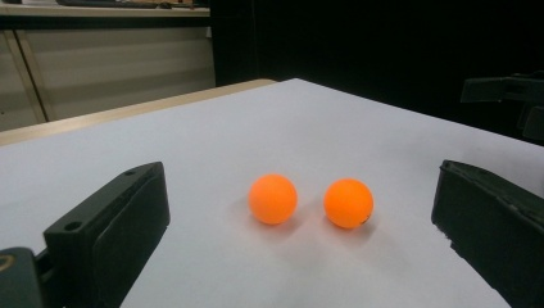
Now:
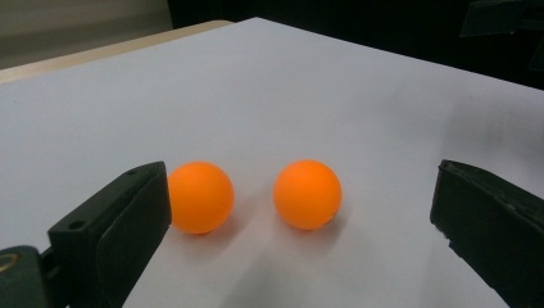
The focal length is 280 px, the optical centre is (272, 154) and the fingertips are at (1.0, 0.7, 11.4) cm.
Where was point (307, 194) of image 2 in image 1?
[350, 199]
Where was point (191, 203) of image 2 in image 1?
[268, 201]
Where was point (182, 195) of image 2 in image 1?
[262, 195]
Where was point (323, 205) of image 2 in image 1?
[360, 210]
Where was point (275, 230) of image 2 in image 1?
[323, 228]
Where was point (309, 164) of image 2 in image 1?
[350, 181]
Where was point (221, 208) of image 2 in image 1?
[288, 207]
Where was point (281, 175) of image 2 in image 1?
[330, 187]
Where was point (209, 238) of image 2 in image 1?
[277, 229]
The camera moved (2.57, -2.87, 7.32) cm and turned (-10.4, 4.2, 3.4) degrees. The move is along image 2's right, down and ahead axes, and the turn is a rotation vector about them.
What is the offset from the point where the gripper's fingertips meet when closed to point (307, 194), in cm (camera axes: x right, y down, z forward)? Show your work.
Match in image 1: (350, 199)
Lens distortion: small
With the camera's turn undone = (350, 199) rotated by (10.4, -4.2, -3.4) degrees = (328, 144)
Parallax in y = 144 - 194 = -50 px
Pixels from centre = 144 - 154 = -10 px
Depth = (focal length * move down - pixels from centre * move ahead) / parallax = (280 * (-2.87) - (-10) * 7.32) / (-50) = (-803.6 - (-73.2)) / (-50) = -730.4 / (-50) = 14.6 cm
Right of the camera = (x - centre x) * depth / focal length = (307 - 272) * 14.6 / 280 = 1.8 cm
Down from the camera = (y - centre y) * depth / focal length = (194 - 154) * 14.6 / 280 = 2.1 cm
From the fingertips = (right, down, depth) - fingertips = (1.8, 2.1, 14.6) - (1.0, 0.7, 11.4) = (0.8, 1.4, 3.2) cm
Between the fingers? no
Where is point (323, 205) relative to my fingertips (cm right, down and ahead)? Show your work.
Match in image 1: (360, 210)
Lens distortion: small
With the camera's turn undone = (360, 210) rotated by (10.4, -4.2, -3.4) degrees = (338, 153)
Parallax in y = 153 - 205 = -52 px
Pixels from centre = 153 - 154 = -1 px
Depth = (focal length * move down - pixels from centre * move ahead) / parallax = (280 * (-2.87) - (-1) * 7.32) / (-52) = (-803.6 - (-7.32)) / (-52) = -796.28 / (-52) = 15.3 cm
Right of the camera = (x - centre x) * depth / focal length = (323 - 272) * 15.3 / 280 = 2.8 cm
Down from the camera = (y - centre y) * depth / focal length = (205 - 154) * 15.3 / 280 = 2.8 cm
From the fingertips = (right, down, depth) - fingertips = (2.8, 2.8, 15.3) - (1.0, 0.7, 11.4) = (1.8, 2.1, 3.9) cm
Between the fingers? no
